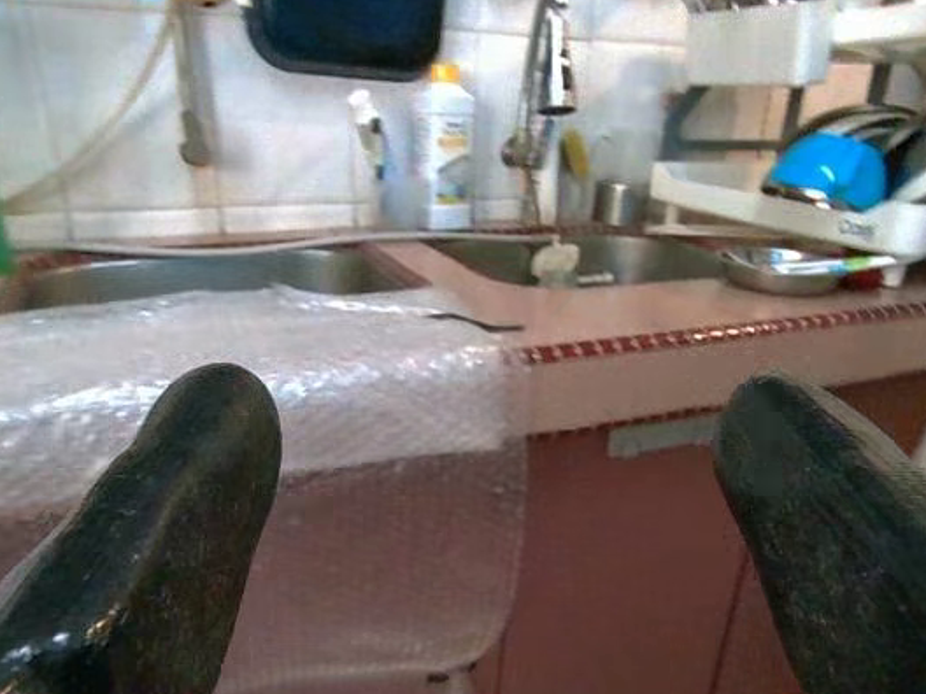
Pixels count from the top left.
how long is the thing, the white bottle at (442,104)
22.3 cm
